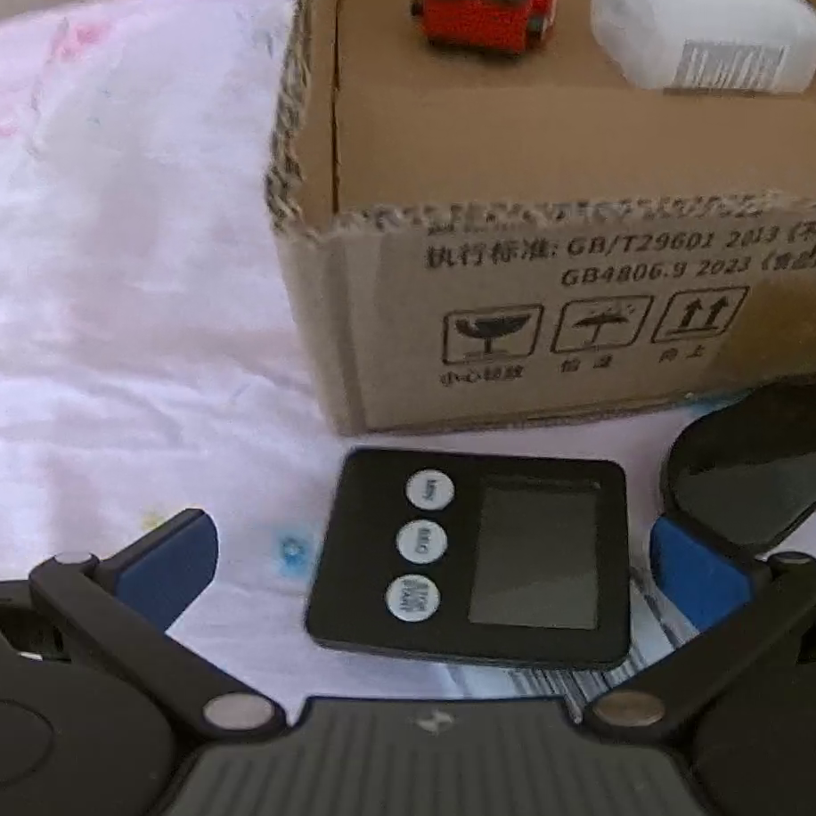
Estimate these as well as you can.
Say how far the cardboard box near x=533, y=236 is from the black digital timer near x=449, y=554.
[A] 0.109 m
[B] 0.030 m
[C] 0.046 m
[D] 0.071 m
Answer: [D] 0.071 m
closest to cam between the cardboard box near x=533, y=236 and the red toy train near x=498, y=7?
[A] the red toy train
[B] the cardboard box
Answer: [B] the cardboard box
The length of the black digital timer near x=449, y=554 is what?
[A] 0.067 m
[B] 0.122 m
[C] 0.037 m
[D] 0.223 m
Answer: [A] 0.067 m
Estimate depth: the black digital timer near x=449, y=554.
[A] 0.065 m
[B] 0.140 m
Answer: [B] 0.140 m
